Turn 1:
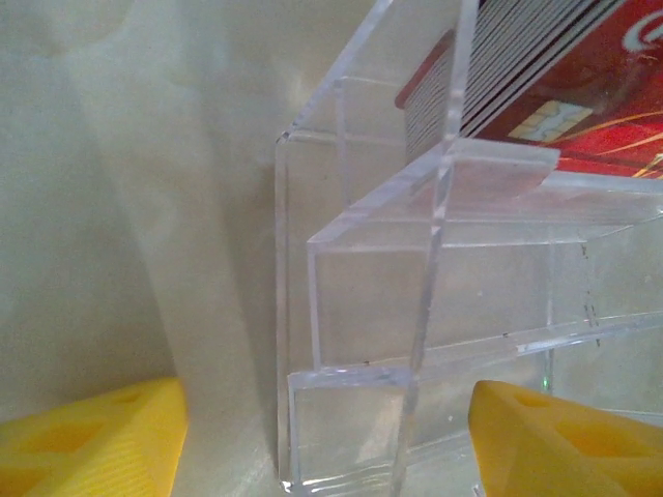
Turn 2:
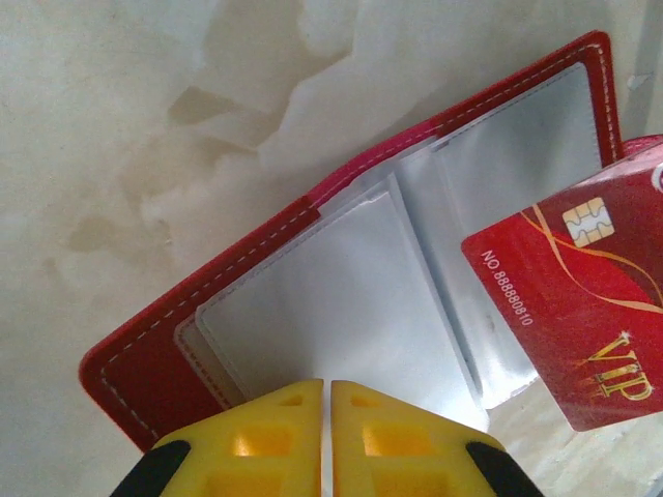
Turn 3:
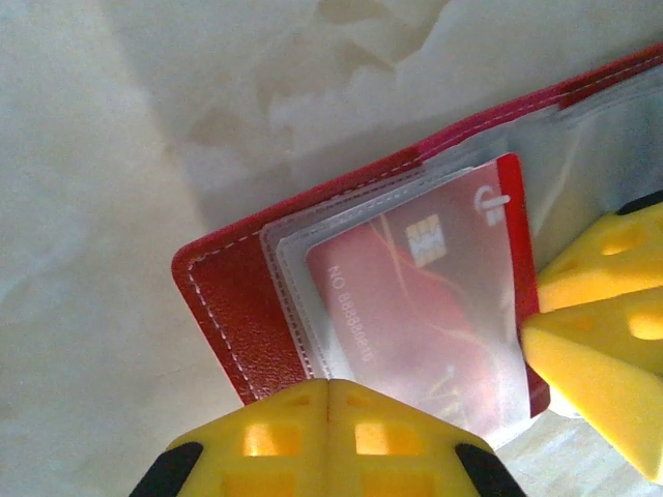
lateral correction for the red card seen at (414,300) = right
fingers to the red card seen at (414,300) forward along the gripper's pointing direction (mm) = 17
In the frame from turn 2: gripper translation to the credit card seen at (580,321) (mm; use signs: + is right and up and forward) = +66, +9, +18
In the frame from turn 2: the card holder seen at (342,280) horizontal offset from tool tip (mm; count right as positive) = +3
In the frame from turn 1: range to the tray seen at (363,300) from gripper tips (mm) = 32
